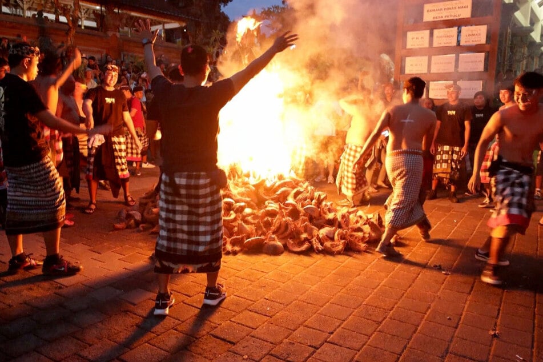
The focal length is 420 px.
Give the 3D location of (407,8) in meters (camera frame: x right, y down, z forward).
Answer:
(3.40, -4.32, 10.50)

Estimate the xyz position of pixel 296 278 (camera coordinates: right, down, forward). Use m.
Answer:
(0.25, 0.96, 4.16)

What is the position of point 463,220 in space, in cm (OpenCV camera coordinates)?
(300, 62, 655)

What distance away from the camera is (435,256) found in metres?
4.89

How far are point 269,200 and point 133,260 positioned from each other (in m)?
2.25

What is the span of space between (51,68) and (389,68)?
11.5 metres

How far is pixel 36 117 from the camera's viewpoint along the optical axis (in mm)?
3877

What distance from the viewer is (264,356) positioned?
110 inches

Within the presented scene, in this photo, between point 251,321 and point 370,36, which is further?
point 370,36

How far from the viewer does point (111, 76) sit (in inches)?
256

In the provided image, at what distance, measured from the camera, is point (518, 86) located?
404cm

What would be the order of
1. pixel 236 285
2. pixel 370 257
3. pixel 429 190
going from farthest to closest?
pixel 429 190
pixel 370 257
pixel 236 285

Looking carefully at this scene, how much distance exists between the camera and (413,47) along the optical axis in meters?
10.4

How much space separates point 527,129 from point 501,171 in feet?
1.51

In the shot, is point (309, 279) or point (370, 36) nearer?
point (309, 279)

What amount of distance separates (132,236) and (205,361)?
10.2 feet

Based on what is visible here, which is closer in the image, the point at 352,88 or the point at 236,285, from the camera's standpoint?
the point at 236,285

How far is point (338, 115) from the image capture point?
10141 mm

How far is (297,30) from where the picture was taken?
988 cm

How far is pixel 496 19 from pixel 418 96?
19.7 feet

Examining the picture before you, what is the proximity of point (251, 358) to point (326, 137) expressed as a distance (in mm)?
7679

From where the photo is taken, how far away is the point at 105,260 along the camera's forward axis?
460cm

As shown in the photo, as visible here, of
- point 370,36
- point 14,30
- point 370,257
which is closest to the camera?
point 370,257
